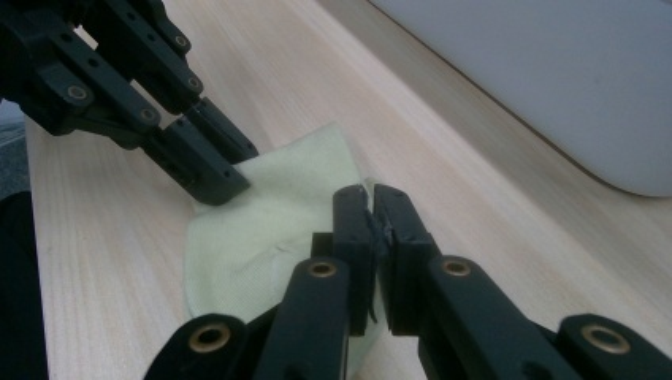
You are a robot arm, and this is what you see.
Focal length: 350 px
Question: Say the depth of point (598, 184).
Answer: 6.3 in

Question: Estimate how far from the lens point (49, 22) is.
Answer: 4.4 in

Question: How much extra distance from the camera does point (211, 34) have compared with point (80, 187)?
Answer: 2.7 in

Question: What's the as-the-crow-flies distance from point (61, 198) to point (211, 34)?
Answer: 5.8 in

